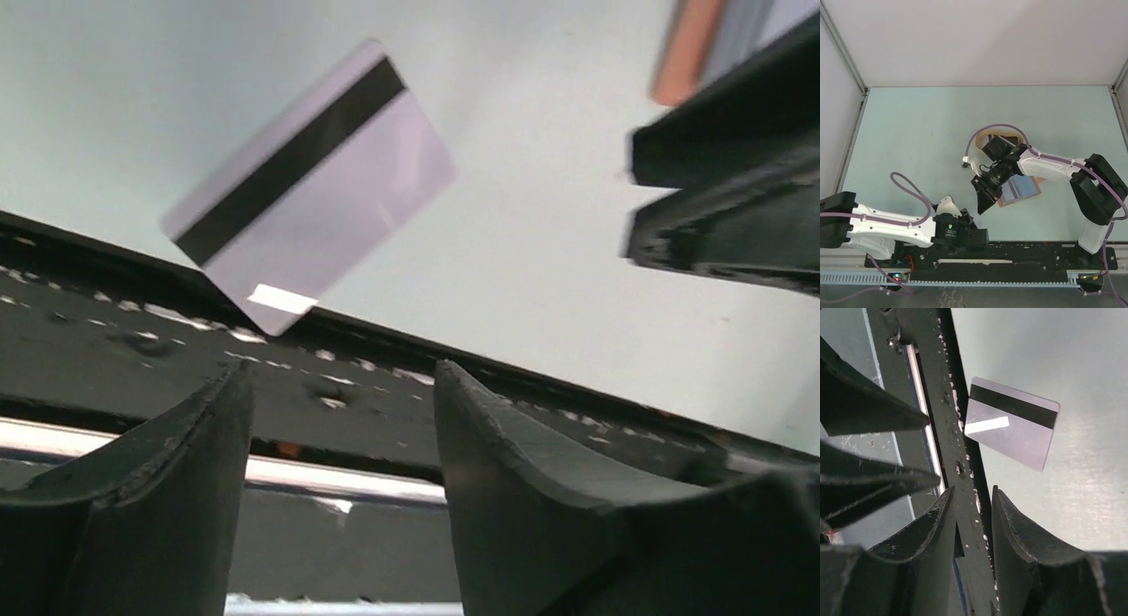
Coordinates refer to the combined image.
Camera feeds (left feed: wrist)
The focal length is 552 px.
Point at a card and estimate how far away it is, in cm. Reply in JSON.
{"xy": [314, 186], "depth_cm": 17.4}
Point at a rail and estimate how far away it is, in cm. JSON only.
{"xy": [58, 321], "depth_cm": 16.2}
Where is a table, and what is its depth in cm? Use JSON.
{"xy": [58, 78], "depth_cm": 13.9}
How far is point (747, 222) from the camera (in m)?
0.09
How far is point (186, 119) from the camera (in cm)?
15.3
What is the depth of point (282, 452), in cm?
21.5
